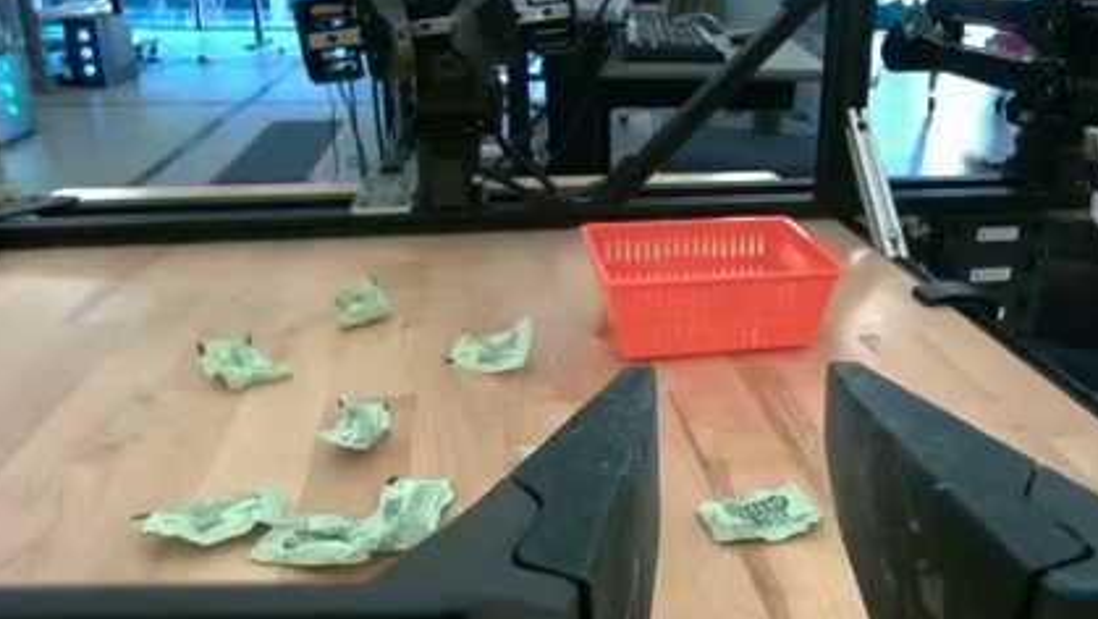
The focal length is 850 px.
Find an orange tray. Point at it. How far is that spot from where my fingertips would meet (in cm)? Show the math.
Where the fingertips would meet: pixel (735, 390), depth ≈ 11.0 cm
Orange tray: pixel (711, 287), depth ≈ 51.4 cm
Forward = object depth − fingertip depth = 51.4 − 11.0 = 40.4 cm
Right of the fingertips ≈ 2.3 cm
Down from the fingertips ≈ 0.8 cm
Straight-line distance = √(forward² + right² + down²) = √(40.4² + 2.3² + 0.8²) = 40.5 cm
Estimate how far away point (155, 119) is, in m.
4.71
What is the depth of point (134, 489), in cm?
39.0
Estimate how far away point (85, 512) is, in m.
0.37
